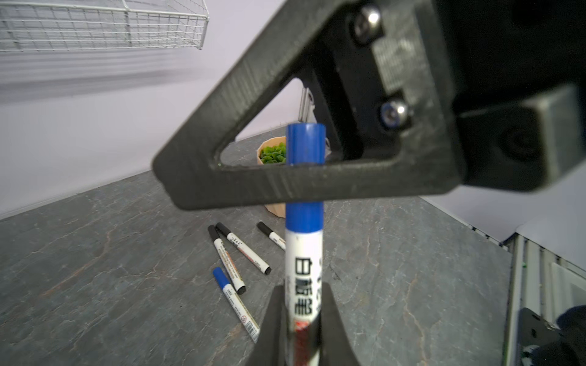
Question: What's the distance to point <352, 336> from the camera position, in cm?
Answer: About 30.3 centimeters.

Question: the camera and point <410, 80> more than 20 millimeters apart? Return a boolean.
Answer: true

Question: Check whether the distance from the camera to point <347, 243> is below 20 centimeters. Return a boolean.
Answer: false

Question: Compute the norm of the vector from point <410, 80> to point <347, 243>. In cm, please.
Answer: Approximately 40.6 centimeters.

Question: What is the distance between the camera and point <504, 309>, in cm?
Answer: 36.5 centimeters from the camera.

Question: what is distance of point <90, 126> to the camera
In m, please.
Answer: Somewhere near 0.411 meters.

